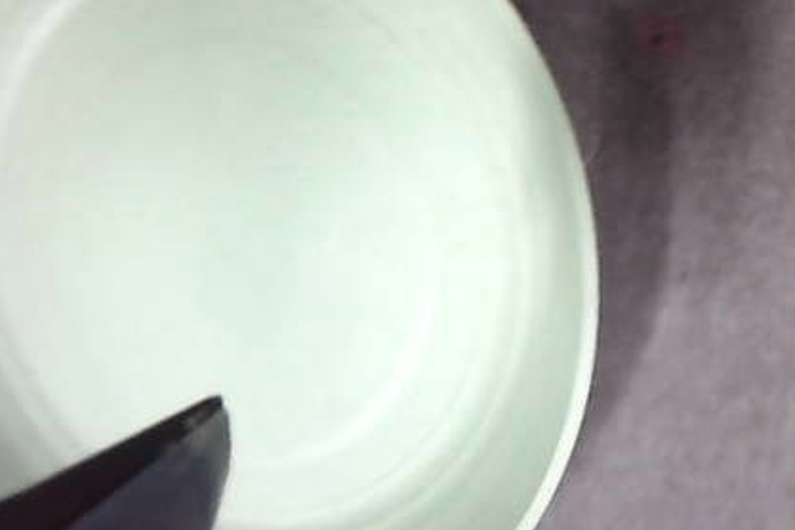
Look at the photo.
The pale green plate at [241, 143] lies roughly 12.3 centimeters from the fingertips.
